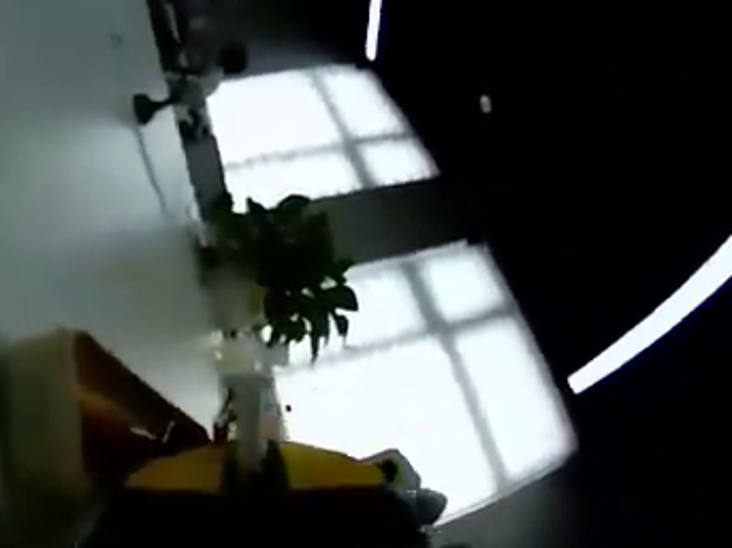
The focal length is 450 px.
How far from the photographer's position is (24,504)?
0.400 ft

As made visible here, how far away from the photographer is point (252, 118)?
139.05 inches

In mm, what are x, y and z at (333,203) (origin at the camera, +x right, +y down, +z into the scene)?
(-219, -489, 3080)

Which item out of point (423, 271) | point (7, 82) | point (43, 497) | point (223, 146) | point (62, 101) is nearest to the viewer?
point (43, 497)

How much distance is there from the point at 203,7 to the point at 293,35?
182.6 centimetres

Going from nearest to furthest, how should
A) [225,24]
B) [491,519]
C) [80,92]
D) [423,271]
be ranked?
[80,92]
[491,519]
[423,271]
[225,24]

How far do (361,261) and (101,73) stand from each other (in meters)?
2.50

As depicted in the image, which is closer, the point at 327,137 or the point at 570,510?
the point at 570,510

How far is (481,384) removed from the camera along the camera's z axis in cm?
257.9

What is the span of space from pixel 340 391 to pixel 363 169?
1741 mm

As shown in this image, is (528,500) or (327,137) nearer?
(528,500)

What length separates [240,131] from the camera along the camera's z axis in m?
3.43

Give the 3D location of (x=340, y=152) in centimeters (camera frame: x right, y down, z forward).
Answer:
(-18.6, -96.1, 345.2)

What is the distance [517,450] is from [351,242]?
5.603 feet

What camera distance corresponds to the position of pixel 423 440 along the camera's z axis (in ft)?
7.77

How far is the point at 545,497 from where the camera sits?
224.1cm

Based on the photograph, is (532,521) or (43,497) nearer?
(43,497)

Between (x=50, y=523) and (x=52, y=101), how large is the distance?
282 mm

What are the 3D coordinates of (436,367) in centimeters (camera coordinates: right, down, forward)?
(43.3, 55.3, 260.5)

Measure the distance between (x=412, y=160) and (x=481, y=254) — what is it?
982 millimetres

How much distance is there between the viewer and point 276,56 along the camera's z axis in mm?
4055

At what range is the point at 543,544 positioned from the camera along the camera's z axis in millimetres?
2080

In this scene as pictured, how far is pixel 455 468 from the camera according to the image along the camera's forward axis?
229.8cm
